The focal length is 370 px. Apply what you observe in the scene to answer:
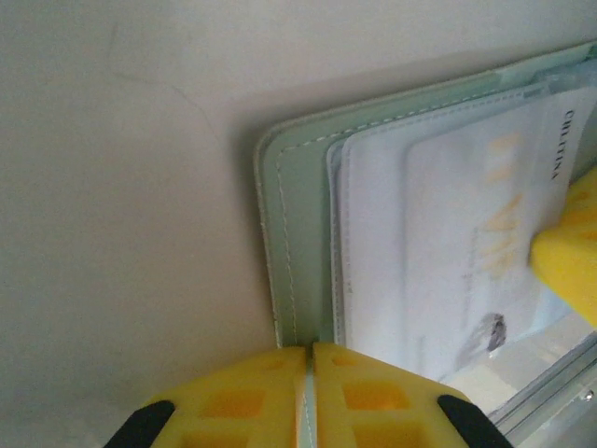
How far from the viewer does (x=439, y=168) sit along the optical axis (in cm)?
8.1

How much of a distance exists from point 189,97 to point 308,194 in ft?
0.088

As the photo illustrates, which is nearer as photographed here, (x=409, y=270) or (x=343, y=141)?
(x=343, y=141)

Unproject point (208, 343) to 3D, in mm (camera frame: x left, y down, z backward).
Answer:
(19, 26, -78)

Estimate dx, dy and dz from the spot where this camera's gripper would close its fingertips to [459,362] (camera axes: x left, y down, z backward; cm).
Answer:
(-5.0, 1.0, -2.4)

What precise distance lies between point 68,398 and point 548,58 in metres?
0.129

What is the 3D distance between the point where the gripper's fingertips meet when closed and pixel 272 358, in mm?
16

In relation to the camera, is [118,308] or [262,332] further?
[262,332]

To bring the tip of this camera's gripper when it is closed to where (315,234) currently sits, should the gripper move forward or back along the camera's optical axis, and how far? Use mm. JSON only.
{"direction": "back", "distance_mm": 19}

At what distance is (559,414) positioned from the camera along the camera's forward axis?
278mm

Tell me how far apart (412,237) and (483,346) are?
0.201ft

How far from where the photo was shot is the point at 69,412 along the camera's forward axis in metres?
0.068

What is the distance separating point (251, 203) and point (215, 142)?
1.4cm

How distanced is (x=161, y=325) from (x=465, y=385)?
14.3 cm

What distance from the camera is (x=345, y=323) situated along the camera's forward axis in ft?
0.290

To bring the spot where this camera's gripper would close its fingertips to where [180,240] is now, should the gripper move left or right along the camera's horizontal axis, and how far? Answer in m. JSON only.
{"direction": "left", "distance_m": 0.023}

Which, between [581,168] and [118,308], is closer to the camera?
[118,308]

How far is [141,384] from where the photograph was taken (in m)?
0.074

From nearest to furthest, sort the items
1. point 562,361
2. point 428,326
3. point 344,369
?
point 344,369 < point 428,326 < point 562,361

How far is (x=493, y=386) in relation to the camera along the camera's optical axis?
0.181 meters

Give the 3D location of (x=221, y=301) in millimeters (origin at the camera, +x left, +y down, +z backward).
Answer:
(16, 16, -75)

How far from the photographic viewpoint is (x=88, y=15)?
4.6 centimetres

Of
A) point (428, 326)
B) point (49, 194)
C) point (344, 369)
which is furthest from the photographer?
point (428, 326)

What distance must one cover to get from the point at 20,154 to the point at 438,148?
0.074 m

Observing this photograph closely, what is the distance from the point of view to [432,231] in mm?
87

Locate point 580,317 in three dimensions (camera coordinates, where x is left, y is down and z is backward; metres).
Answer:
(-0.161, 0.054, -0.208)

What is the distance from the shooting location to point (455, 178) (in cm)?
8.4
